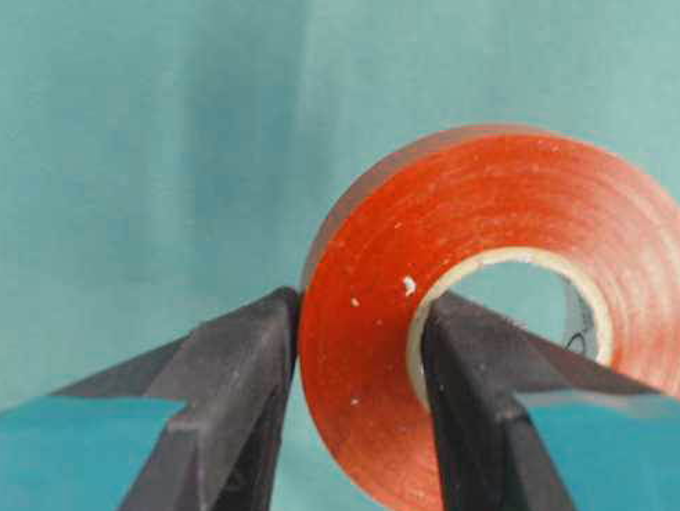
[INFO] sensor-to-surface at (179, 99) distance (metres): 0.23
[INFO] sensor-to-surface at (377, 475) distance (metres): 0.15
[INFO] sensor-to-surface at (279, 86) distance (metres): 0.23
